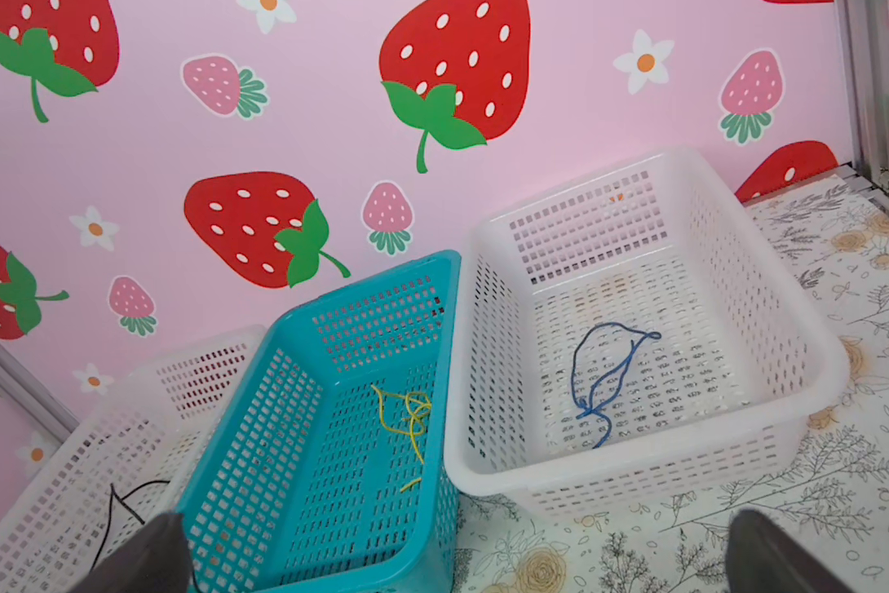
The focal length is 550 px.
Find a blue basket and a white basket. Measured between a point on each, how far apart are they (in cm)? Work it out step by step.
Blue basket: at (317, 549), depth: about 51.0 cm
White basket: at (643, 250), depth: about 62.5 cm
Difference in the image plane: about 42.8 cm
Depth difference = 62.5 - 51.0 = 11.5 cm
Straight-line distance = sqrt(difference in the image plane^2 + depth difference^2) = sqrt(42.8^2 + 11.5^2) = 44.3 cm
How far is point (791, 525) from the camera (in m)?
0.36
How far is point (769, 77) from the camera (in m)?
0.60
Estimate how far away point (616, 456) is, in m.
0.33
